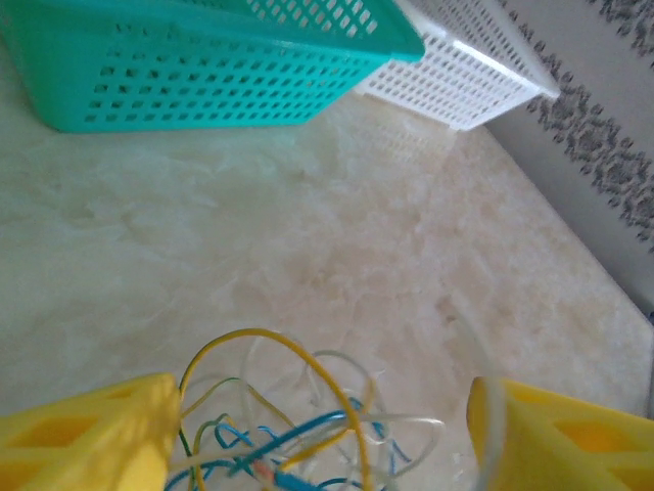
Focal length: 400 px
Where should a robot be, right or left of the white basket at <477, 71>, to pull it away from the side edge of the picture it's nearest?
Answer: Left.
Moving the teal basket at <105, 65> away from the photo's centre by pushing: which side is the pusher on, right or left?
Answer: Right.
